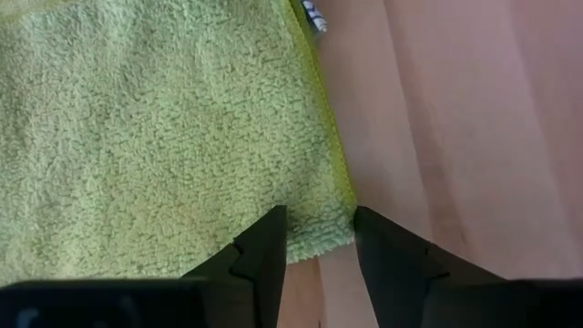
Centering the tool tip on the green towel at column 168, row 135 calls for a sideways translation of 6.1 centimeters left.
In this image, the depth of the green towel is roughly 11.9 centimeters.
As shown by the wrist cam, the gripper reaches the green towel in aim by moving up.
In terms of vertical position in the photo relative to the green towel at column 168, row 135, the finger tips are further down.
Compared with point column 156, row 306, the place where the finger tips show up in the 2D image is higher.
